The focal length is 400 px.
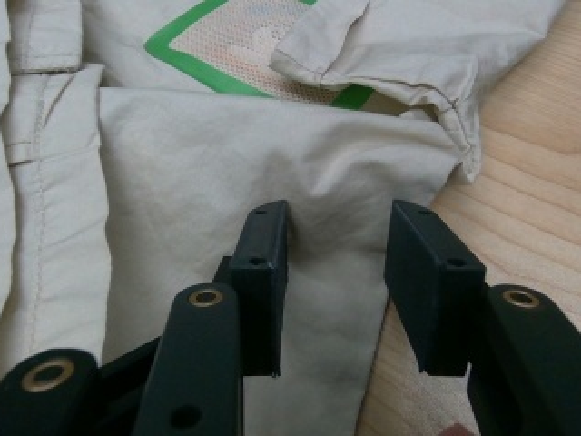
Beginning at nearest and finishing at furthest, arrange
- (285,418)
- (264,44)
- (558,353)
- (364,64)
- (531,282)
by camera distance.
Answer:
(558,353)
(285,418)
(531,282)
(364,64)
(264,44)

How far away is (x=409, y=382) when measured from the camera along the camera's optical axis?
9.9cm

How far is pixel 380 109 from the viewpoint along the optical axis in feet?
0.477

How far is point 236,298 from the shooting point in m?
0.068

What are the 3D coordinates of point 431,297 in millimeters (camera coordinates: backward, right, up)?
(-71, 26, -14)

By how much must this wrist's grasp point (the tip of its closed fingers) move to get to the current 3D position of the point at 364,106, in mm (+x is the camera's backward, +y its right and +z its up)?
(-37, 17, 51)

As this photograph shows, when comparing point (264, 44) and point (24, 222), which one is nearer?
point (24, 222)

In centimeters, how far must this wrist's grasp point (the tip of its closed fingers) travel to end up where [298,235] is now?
1.3

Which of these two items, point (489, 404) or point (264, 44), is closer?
point (489, 404)

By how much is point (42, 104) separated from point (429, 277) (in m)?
0.130

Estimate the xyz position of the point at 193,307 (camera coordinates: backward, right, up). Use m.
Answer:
(-0.067, -0.016, -0.015)

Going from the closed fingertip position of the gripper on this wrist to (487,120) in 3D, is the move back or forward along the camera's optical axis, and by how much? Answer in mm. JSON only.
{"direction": "forward", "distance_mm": 30}

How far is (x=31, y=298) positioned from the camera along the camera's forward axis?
0.093 meters

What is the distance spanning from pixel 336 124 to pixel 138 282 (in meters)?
0.065

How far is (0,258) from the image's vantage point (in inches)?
3.78

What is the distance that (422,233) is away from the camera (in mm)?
79

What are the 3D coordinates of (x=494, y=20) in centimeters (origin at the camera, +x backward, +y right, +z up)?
(-16.1, 8.5, 8.2)

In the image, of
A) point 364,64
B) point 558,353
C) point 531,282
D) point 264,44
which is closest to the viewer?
point 558,353

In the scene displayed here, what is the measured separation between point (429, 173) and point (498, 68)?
0.066 meters

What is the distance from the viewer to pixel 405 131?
10.6cm

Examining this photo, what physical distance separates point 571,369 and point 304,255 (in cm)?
6.3

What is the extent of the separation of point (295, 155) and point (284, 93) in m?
0.065

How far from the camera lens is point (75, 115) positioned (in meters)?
0.125

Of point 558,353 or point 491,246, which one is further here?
point 491,246

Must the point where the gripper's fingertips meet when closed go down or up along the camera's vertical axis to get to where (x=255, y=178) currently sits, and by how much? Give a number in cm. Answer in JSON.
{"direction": "up", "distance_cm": 1.9}

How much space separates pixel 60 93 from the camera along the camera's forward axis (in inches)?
5.24

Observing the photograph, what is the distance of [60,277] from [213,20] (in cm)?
14.1
